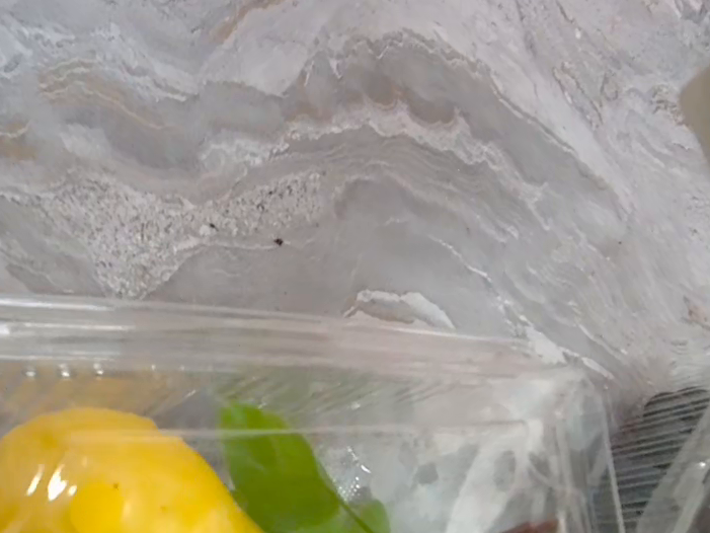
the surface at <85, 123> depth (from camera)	0.18 m
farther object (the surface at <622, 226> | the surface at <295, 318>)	the surface at <622, 226>
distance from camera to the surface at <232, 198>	0.21 m
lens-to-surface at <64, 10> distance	0.19 m
